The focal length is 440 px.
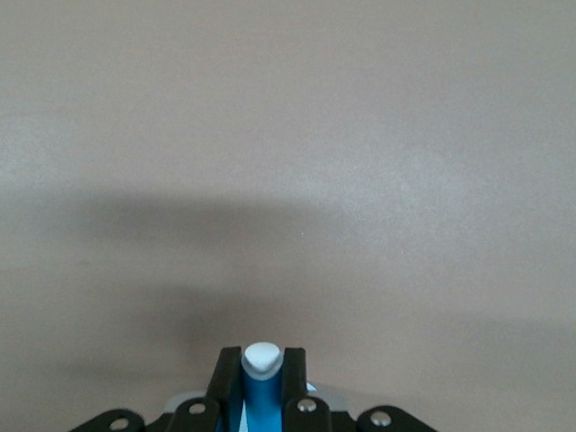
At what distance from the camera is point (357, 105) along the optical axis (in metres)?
0.288

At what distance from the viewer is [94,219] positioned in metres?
0.295

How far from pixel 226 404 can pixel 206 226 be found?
177 millimetres

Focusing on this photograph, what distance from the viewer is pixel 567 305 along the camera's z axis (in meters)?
0.287

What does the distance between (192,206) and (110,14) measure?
0.463 feet

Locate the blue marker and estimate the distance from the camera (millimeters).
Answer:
[264, 415], 149 millimeters

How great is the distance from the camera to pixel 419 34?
286 mm

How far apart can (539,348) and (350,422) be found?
0.228 metres

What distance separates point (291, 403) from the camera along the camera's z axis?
11.9 cm

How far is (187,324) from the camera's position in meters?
0.295

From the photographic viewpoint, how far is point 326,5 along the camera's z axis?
0.943ft

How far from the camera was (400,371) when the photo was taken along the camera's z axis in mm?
291

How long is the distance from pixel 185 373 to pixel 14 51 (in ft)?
0.811

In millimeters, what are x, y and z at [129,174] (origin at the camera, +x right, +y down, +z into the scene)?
(-106, -28, 294)

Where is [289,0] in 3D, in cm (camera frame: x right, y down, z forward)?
(0.1, -14.3, 28.8)
